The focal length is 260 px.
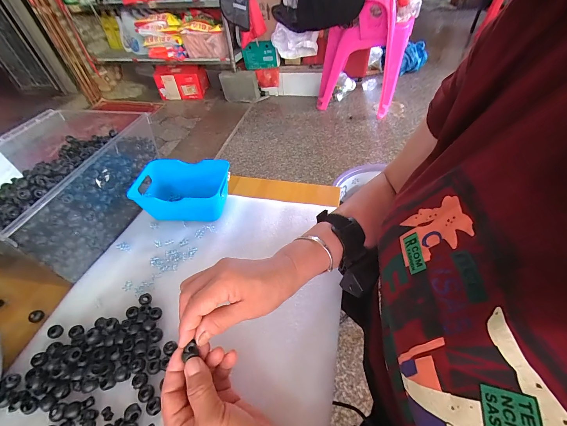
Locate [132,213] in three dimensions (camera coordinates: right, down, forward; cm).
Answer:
(-27.8, 0.0, 48.0)

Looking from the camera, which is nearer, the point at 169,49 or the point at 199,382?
the point at 199,382

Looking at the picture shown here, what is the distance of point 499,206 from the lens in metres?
0.155

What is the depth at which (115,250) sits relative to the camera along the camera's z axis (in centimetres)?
42.0

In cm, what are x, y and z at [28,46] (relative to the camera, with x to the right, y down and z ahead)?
(-184.9, -120.8, 188.9)

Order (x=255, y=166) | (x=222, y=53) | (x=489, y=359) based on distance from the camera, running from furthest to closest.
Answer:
(x=222, y=53)
(x=255, y=166)
(x=489, y=359)

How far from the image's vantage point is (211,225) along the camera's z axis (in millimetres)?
450

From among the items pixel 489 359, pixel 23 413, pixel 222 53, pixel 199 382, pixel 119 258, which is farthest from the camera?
pixel 222 53

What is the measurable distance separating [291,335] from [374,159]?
1260 mm

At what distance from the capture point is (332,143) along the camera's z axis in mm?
1544

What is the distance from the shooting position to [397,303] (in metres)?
0.205

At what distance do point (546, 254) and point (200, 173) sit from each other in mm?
470

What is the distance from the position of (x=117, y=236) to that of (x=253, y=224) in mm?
231

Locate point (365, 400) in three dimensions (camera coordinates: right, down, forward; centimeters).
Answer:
(21.2, 48.8, 67.8)

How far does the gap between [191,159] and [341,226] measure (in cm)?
150.9

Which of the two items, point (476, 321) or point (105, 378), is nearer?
point (476, 321)

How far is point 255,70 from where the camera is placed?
192.6 centimetres

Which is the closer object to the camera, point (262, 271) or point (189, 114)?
point (262, 271)

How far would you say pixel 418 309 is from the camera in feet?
0.591

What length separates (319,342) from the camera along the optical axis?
0.315 meters

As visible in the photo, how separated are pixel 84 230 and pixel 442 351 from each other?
45.4 centimetres

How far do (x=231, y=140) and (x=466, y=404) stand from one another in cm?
167.1

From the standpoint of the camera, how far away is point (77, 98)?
215.9cm
